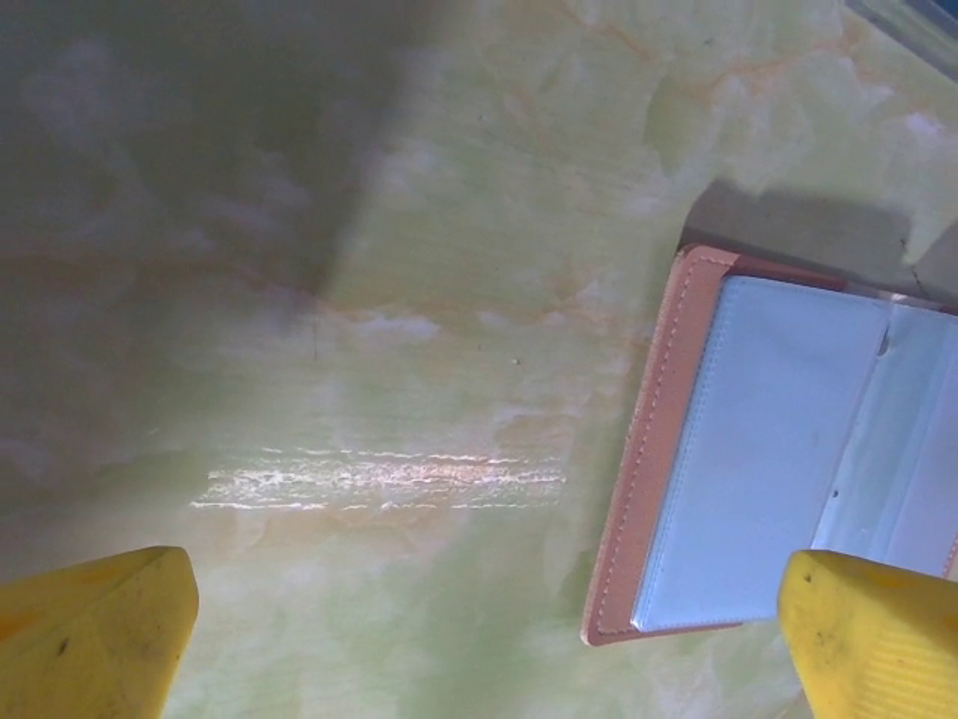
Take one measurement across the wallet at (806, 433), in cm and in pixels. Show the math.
True size ≈ 9.7 cm
Edge pixels: (760, 619), (845, 282)
Size in the image = √((845 − 760)² + (619 − 282)²) = 348 px
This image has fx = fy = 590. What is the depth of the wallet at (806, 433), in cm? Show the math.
Distance = focal length × true size / size in the image = 590 × 9.7 / 348 = 16.4 cm
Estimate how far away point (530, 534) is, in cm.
14.4
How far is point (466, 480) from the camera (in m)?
0.133
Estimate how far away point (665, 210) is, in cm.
13.4
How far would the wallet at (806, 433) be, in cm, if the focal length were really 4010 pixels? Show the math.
Distance = focal length × true size / size in the image = 4010 × 9.7 / 348 = 111.8 cm
